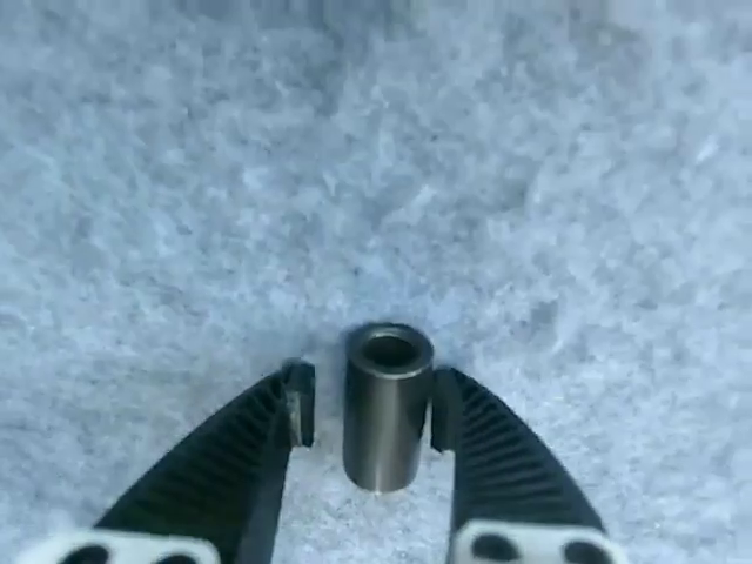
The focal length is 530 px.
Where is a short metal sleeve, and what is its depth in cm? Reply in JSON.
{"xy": [387, 411], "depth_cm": 10.8}
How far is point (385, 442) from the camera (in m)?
0.112
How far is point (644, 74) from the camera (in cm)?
9.4
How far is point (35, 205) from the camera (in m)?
0.110
